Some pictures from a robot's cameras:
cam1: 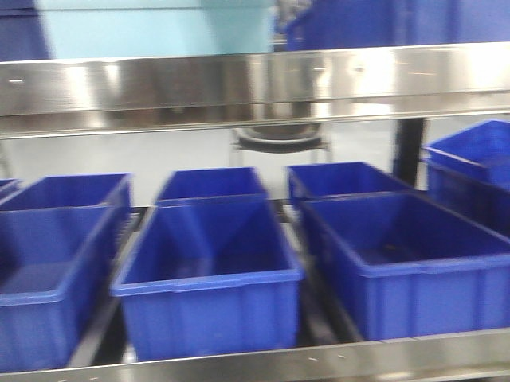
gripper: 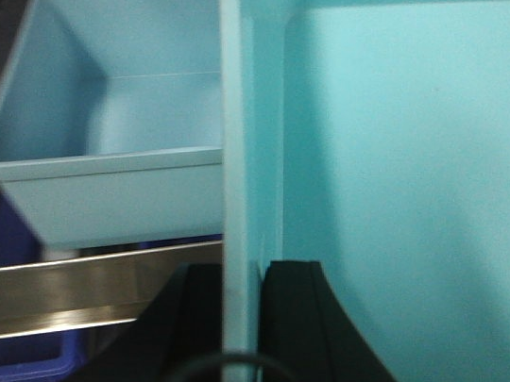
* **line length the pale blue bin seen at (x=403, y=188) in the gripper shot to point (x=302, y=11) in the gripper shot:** 9 cm
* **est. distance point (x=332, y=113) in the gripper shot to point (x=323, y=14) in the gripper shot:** 5 cm
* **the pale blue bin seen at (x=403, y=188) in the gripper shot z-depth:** 19 cm
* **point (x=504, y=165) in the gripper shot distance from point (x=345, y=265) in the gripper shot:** 8 cm
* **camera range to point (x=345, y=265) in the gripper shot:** 18 cm
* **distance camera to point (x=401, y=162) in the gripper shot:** 20 cm
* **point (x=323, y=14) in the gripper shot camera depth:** 22 cm
